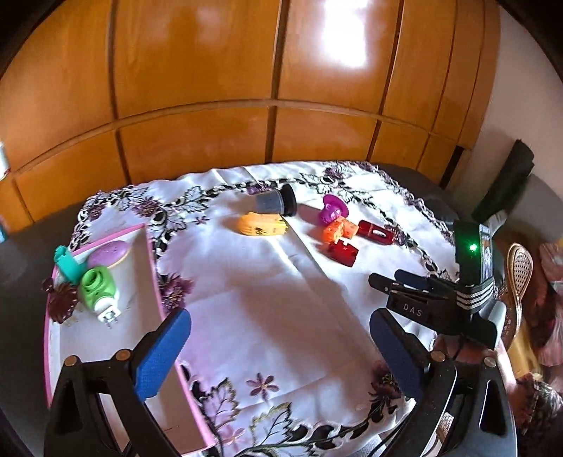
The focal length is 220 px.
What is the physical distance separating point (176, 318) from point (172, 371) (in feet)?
0.44

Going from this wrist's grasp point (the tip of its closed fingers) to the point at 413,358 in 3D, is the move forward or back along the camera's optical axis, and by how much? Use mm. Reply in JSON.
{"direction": "back", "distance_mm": 68}

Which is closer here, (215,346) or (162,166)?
(215,346)

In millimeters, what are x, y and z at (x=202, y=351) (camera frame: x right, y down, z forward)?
(-81, 110, 196)

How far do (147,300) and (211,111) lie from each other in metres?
0.42

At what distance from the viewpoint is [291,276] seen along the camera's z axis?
282 mm

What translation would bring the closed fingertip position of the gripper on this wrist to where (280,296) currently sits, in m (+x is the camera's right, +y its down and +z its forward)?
(0.001, 0.027, 0.127)

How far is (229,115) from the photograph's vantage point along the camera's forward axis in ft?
1.44

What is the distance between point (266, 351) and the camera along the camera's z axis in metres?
0.20

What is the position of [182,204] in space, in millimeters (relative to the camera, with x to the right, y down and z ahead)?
(-180, -76, 366)

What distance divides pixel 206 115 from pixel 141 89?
0.17 metres

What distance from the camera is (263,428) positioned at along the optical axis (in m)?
0.14

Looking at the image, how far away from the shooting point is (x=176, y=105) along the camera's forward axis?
36.7cm

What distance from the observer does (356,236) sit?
0.36 metres

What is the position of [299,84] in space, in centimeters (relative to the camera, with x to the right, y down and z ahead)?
(5.1, -40.9, 43.5)

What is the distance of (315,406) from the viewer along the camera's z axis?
164 millimetres

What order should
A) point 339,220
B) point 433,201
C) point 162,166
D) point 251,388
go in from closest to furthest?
point 251,388 < point 339,220 < point 162,166 < point 433,201

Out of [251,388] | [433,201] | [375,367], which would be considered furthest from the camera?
[433,201]

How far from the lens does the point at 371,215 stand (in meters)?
0.41

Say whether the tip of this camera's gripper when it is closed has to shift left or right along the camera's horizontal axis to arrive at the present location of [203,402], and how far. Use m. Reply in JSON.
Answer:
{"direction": "left", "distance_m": 0.073}

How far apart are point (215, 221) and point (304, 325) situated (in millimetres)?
214

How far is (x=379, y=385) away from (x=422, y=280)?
0.482 ft

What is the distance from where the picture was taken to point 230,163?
21.01 inches

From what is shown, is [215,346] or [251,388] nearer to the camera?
[251,388]

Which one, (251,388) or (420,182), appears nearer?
(251,388)

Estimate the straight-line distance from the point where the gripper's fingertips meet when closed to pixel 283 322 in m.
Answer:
0.11

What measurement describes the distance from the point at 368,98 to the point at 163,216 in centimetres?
66.2
